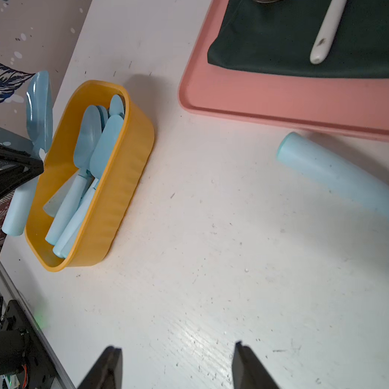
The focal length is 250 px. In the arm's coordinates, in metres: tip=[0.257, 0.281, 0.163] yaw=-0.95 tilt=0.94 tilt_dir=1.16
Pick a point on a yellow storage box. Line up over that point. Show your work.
Yellow storage box: at (125, 181)
Spot straight below the gripper: (278, 325)
Offset right in the picture: about -0.164 m
Offset up in the picture: about 0.157 m
Picture right, in the arm's axes = (cos(yaw), sin(yaw)) = (cos(-0.95), sin(-0.95)) = (0.582, -0.813)
Picture up, in the arm's axes = (-sin(yaw), cos(yaw)) = (0.813, 0.582)
Move = offset right * picture right + offset up * picture up = -0.164 * (0.582, -0.813) + 0.157 * (0.813, 0.582) = (0.032, 0.225) m
Target = tip + move = (0.257, 0.281) + (0.032, 0.225) = (0.289, 0.506) m
Length of the move = sqrt(0.032^2 + 0.225^2) = 0.227 m
Lined up to begin with (within 0.02 m)? 0.227 >= 0.02, so no
